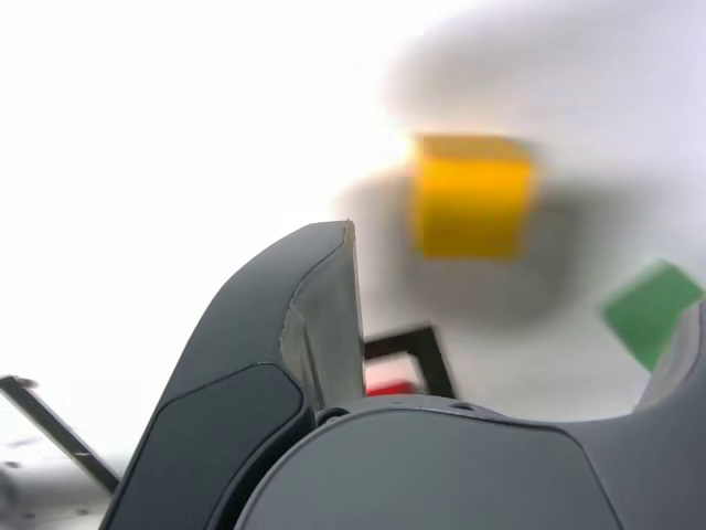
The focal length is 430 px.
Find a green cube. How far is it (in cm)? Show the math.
Pixel: (651, 311)
Endpoints: (624, 344), (680, 270)
Size in the image = √((680 - 624)² + (344 - 270)²) = 93 px
Physical size ≈ 4.4 cm
Depth = focal length · physical size / size in the image = 430 · 4.4 / 93 = 20.3 cm
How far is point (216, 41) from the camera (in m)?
0.17
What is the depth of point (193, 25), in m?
0.17
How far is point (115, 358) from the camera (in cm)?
26.6
